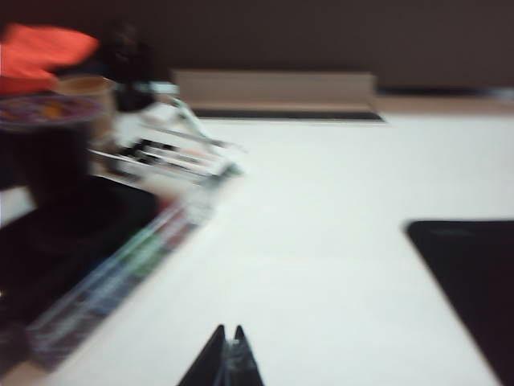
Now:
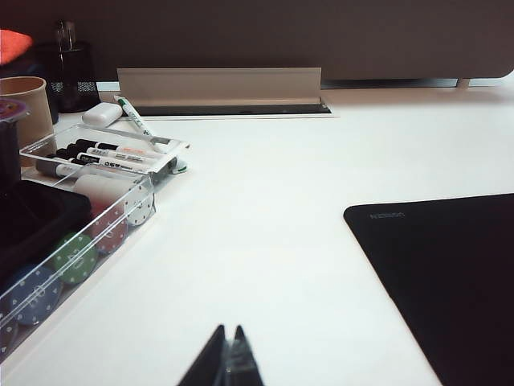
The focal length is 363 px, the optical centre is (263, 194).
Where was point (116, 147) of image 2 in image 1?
[176, 148]
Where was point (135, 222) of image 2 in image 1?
[194, 221]
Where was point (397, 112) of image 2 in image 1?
[457, 124]
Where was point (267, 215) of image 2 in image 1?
[322, 223]
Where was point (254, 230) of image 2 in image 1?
[310, 238]
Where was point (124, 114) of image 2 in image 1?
[182, 116]
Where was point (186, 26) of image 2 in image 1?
[245, 32]
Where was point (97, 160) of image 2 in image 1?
[160, 160]
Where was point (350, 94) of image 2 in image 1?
[406, 103]
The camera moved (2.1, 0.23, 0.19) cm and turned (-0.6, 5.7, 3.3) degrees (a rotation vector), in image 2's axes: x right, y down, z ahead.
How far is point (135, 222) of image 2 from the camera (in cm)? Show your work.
In image 1: (194, 221)
Lens distortion: small
Corrected for the turn = (194, 221) rotated by (0.6, -5.7, -3.3) degrees = (157, 223)
Disparity in x = 157 - 135 = 22 px
Pixels from centre = 157 - 263 = -106 px
Depth = (focal length * move right - pixels from centre * move ahead) / disparity = (363 * 2.1 - (-106) * 0.19) / 22 = (762.3 - (-20.14)) / 22 = 782.44 / 22 = 35.6 cm
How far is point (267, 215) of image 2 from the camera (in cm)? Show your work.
In image 1: (322, 223)
Lens distortion: small
Corrected for the turn = (322, 223) rotated by (0.6, -5.7, -3.3) degrees = (287, 217)
Disparity in x = 287 - 267 = 20 px
Pixels from centre = 287 - 263 = 24 px
Depth = (focal length * move right - pixels from centre * move ahead) / disparity = (363 * 2.1 - 24 * 0.19) / 20 = (762.3 - 4.56) / 20 = 757.74 / 20 = 37.9 cm
